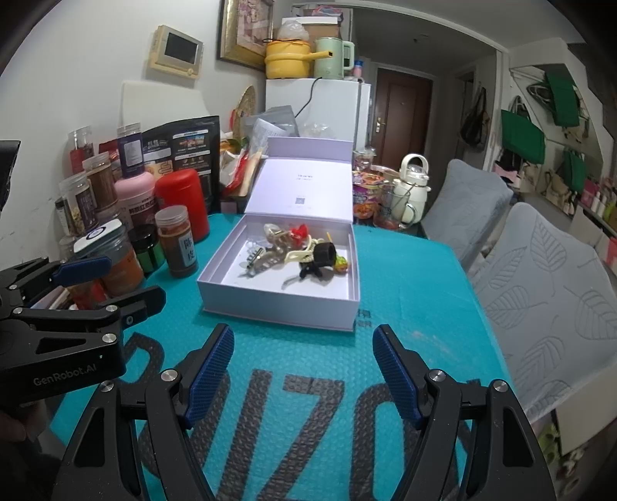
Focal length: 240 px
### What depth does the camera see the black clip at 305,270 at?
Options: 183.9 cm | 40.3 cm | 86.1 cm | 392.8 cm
40.3 cm

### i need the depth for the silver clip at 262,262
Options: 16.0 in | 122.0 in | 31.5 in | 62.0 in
16.0 in

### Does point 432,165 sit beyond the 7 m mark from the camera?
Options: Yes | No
No

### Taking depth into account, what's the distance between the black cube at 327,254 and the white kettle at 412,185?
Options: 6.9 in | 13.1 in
13.1 in

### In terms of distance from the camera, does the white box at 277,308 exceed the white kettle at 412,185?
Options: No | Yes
No

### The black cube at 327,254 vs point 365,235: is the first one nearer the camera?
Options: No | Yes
Yes

